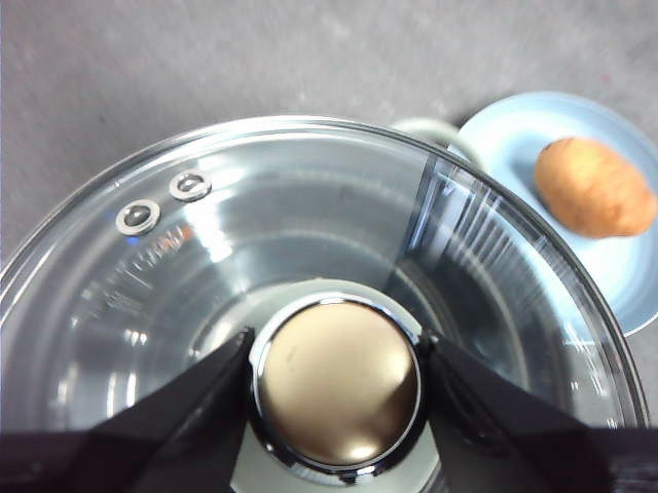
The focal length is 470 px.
Input: The lid at (309, 298) is how far from the camera? A rough figure will do.
Output: 11 cm
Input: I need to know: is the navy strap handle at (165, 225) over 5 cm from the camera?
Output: No navy strap handle in view, so I can't say.
